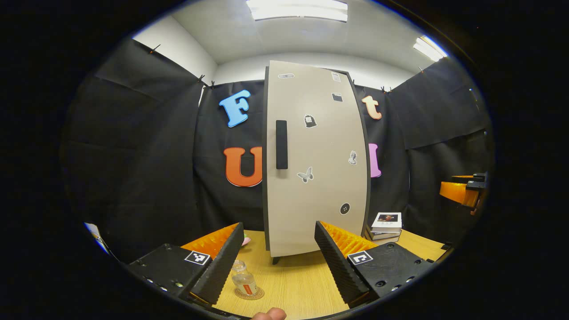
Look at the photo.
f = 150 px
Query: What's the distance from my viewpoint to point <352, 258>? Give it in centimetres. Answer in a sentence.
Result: In this image, the depth of point <352, 258> is roughly 6.1cm.
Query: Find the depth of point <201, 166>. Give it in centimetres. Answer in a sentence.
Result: Seen from the camera, point <201, 166> lies at a depth of 89.5cm.
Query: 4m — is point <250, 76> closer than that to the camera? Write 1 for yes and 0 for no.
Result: 1
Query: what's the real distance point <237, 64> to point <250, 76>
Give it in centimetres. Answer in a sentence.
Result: The distance of point <237, 64> from point <250, 76> is about 44.8cm.
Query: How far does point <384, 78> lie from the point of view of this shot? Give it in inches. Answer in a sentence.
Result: In camera coordinates, point <384, 78> has a depth of 54.0in.
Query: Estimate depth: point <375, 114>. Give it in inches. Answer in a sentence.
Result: Seen from the camera, point <375, 114> lies at a depth of 38.2in.
